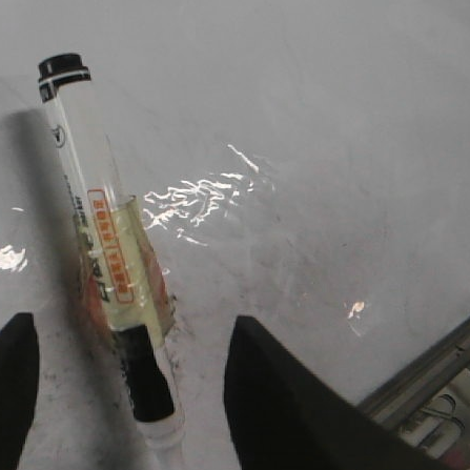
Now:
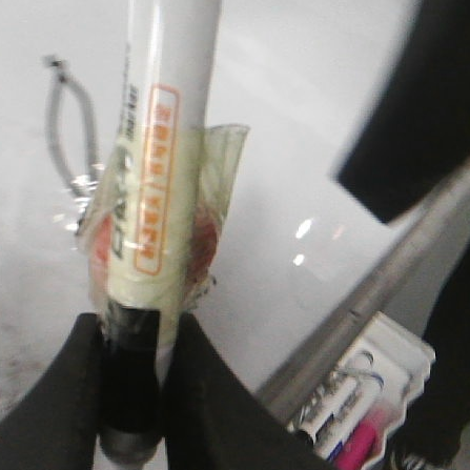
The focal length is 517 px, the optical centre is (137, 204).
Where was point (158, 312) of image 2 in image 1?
moved
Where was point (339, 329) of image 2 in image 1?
[443, 360]
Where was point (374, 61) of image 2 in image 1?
out of view
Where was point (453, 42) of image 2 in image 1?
out of view
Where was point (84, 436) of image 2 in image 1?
on the gripper
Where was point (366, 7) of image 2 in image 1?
out of view
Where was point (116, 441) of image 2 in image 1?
moved
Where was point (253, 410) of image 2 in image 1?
on the gripper
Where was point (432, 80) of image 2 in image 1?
out of view
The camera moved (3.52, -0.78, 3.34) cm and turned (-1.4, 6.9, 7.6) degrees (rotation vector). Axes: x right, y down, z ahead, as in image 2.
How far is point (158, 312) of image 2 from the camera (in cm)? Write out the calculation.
Same point in image 1: it moved, so can't triangulate
Depth by eye ≈ 10.1 cm
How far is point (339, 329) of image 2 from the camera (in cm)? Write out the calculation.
Same point in image 1: (443, 360)
Lens distortion: small
Without the rotation = (443, 360) rotated by (1.4, -6.9, -7.6) degrees = (378, 302)
Disparity in x = 378 − 339 = 39 px
Pixels from centre = 378 − 137 = 241 px
Depth = (focal length × move right − pixels from centre × move ahead) ÷ disparity = (517 × 3.52 − 241 × 3.34) ÷ 39 = (1819.84 − 804.94) ÷ 39 = 1014.9 ÷ 39 = 26.0 cm
